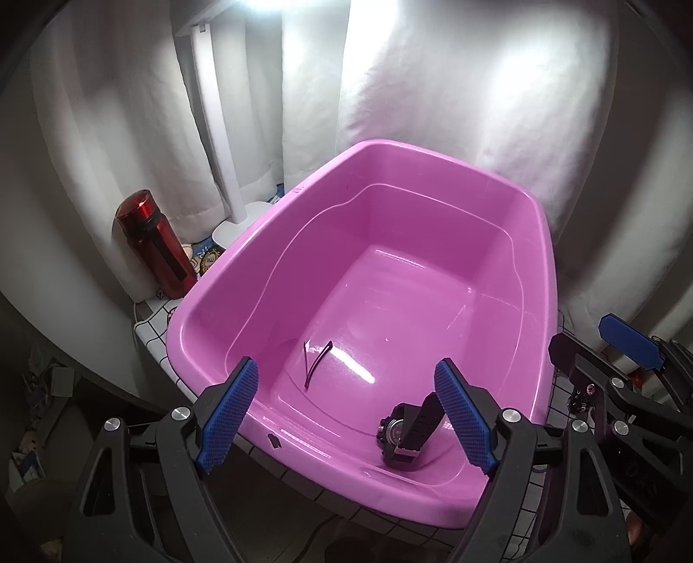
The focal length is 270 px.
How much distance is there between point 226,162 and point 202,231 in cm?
13.7

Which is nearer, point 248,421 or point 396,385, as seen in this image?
point 248,421

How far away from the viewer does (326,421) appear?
0.930 feet

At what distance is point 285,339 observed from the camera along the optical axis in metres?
0.307

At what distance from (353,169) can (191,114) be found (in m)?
0.255

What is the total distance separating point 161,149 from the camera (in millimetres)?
284

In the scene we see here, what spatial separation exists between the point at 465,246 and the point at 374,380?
0.714ft

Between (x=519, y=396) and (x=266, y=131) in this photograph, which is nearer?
(x=519, y=396)

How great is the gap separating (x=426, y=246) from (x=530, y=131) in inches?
8.79

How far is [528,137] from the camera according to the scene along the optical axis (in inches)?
7.86

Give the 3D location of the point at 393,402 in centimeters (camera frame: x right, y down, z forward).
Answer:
(5.7, 13.3, 29.4)

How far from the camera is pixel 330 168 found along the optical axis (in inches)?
10.44

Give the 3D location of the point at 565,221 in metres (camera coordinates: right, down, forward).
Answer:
(0.262, -0.080, 0.228)

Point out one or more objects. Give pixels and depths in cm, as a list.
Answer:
- black wristwatch [405,433]: 20.1 cm
- thin dark hair clip [316,362]: 32.0 cm
- red bottle [154,243]: 28.5 cm
- pink plastic tub [225,299]: 19.7 cm

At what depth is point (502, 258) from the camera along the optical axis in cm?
29.8

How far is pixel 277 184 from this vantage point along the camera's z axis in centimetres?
51.1

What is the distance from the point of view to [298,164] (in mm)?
431

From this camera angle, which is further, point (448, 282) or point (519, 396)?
point (448, 282)
